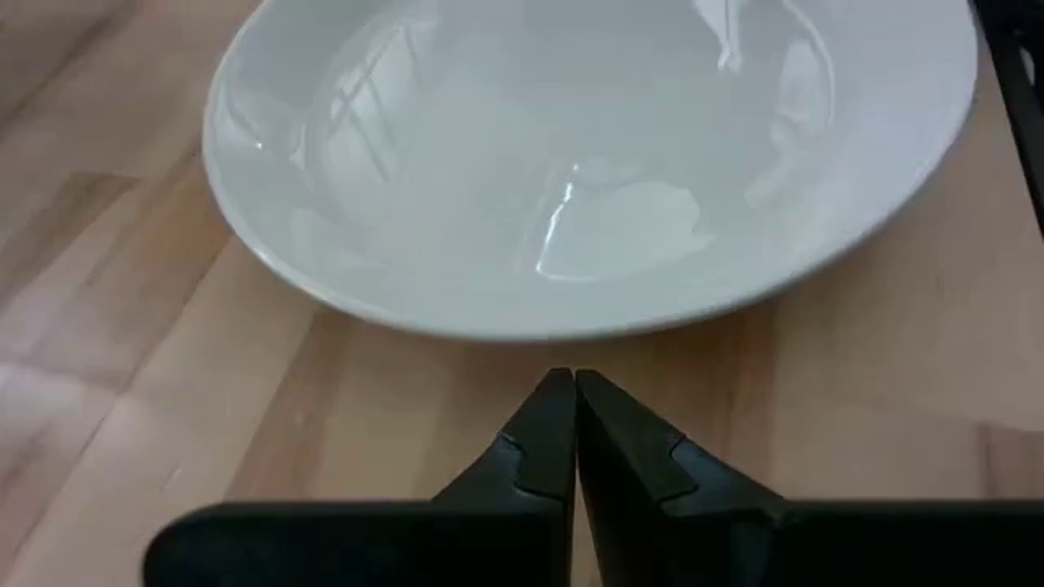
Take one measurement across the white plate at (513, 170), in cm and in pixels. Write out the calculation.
Real span ≈ 18.4 cm
Opposite edges: (207, 169), (932, 169)
Span in the image = 932 - 207 = 725 px
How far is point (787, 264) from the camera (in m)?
0.114
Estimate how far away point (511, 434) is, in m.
0.075
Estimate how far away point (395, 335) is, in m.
0.144
